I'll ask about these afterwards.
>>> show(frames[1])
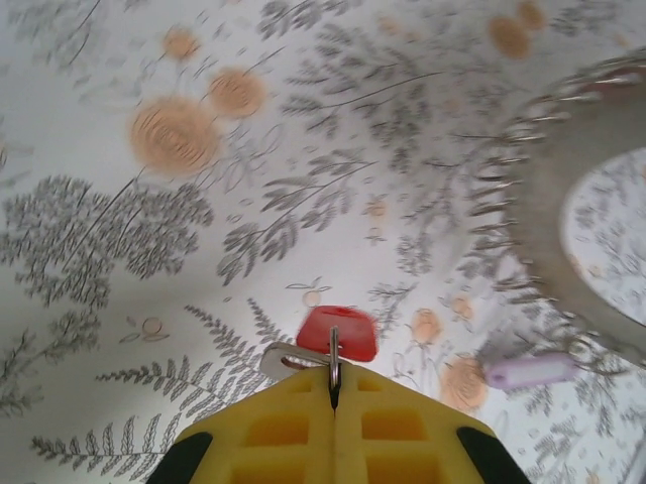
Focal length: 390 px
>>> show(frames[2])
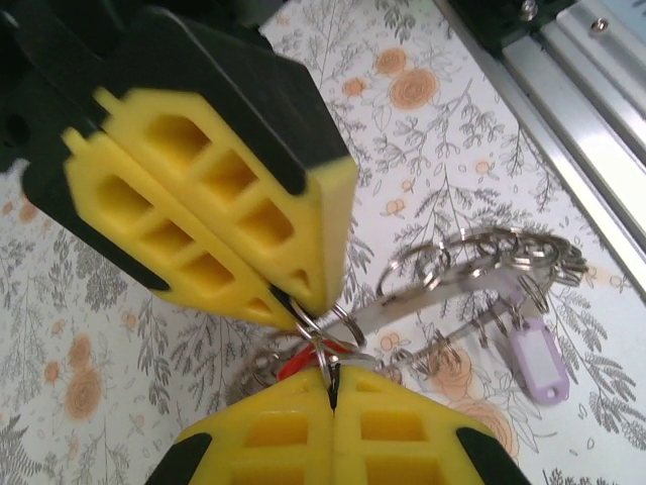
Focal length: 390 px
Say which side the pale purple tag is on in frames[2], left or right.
Right.
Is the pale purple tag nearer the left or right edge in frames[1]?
Right.
